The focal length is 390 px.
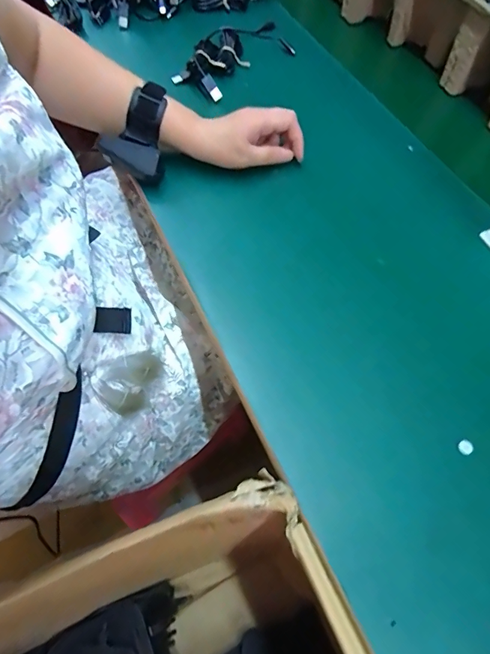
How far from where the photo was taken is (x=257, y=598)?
536 millimetres

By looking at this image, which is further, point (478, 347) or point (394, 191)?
point (394, 191)

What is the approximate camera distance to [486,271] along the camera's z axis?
1.350 ft

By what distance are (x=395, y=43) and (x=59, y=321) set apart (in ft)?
2.213

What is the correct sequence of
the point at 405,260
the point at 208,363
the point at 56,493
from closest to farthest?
the point at 56,493 < the point at 405,260 < the point at 208,363

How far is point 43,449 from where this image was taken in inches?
13.46

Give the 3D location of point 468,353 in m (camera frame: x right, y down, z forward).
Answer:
(0.233, 0.027, 0.406)

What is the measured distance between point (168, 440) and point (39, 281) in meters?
0.303

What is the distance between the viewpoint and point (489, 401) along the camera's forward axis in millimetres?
388

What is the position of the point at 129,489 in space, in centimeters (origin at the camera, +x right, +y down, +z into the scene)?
(-14.3, 20.0, 48.0)

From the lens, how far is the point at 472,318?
1.345 ft

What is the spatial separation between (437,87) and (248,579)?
0.764 meters

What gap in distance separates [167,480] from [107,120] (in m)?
0.740

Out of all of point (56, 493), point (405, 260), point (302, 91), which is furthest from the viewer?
point (302, 91)

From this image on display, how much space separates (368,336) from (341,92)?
347 mm

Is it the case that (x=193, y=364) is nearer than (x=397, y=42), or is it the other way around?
(x=193, y=364)

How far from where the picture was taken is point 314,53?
1.899 ft

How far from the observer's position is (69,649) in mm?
449

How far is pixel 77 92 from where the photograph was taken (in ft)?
1.324

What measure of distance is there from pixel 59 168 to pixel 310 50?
486 mm

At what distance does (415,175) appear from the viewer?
475mm

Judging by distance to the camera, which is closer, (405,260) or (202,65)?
(405,260)

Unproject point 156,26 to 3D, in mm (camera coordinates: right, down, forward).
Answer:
(-142, -480, 623)
